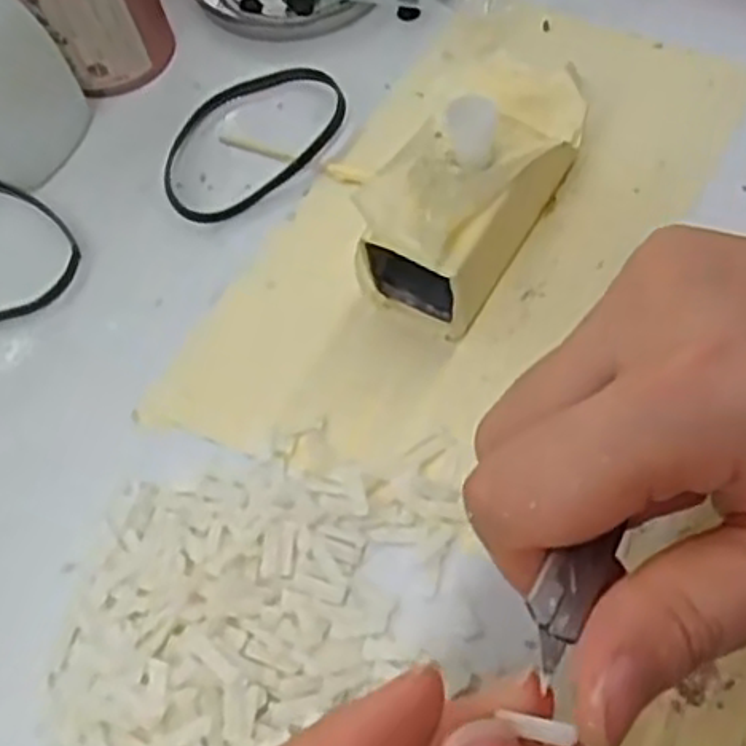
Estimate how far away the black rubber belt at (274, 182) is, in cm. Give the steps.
Edges: (168, 200), (335, 81)
Actual size ≈ 6.9 cm
Size in the image = √((335 − 168)² + (200 − 81)²) = 205 px
Focal length ≈ 970 px
Depth = focal length × actual size / size in the image = 970 × 6.9 / 205 = 32.6 cm
